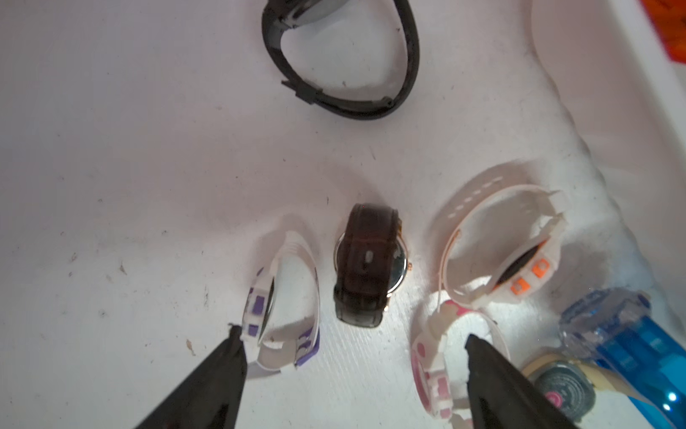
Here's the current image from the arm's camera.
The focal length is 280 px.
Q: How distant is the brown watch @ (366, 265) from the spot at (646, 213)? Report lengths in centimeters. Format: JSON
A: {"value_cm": 11.7}
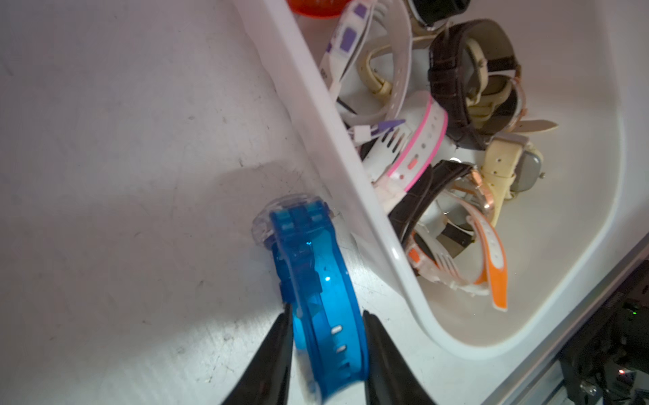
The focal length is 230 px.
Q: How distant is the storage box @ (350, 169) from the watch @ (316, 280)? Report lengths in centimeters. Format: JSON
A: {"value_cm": 3.9}
